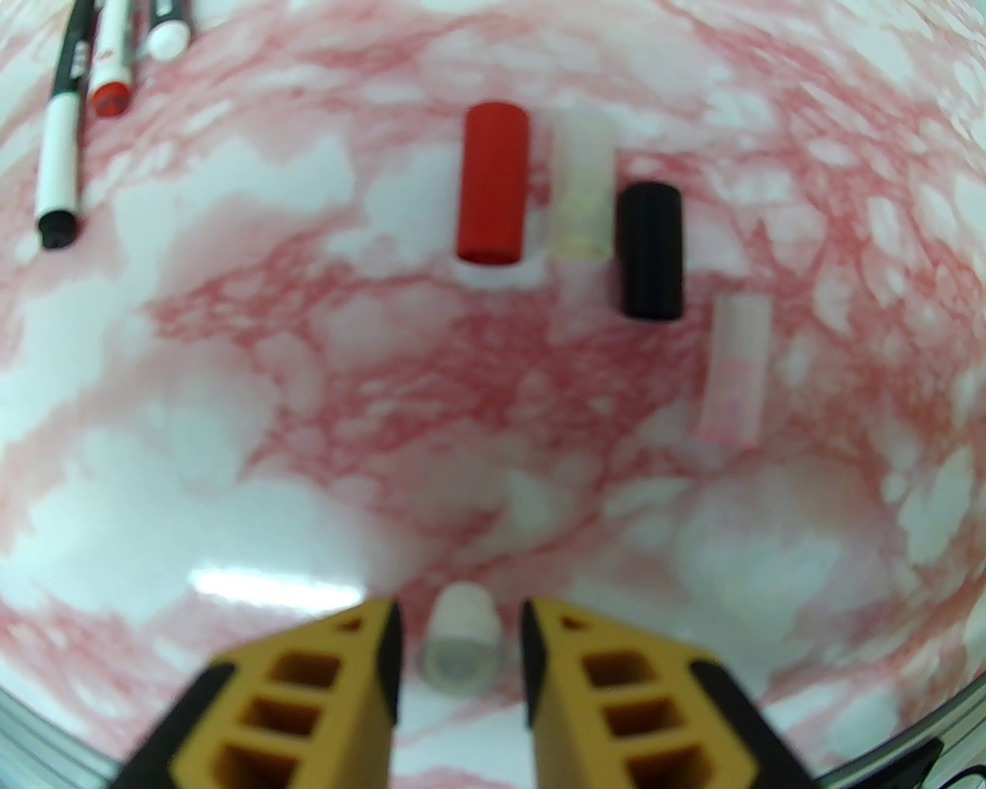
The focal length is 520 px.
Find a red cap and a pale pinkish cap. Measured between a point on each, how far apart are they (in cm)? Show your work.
Red cap: pixel (494, 184), depth ≈ 10.9 cm
Pale pinkish cap: pixel (734, 369), depth ≈ 10.8 cm
Difference in the image plane ≈ 7.0 cm
Depth difference = 10.9 − 10.8 = 0.1 cm
Straight-line distance = √(difference in the image plane² + depth difference²) = √(7.0² + 0.1²) = 7.0 cm
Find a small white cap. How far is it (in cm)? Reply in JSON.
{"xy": [461, 644], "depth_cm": 9.2}
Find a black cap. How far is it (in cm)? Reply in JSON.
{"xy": [651, 250], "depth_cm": 10.7}
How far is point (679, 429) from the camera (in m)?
0.116
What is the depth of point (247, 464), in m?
0.122
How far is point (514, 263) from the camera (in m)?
0.117
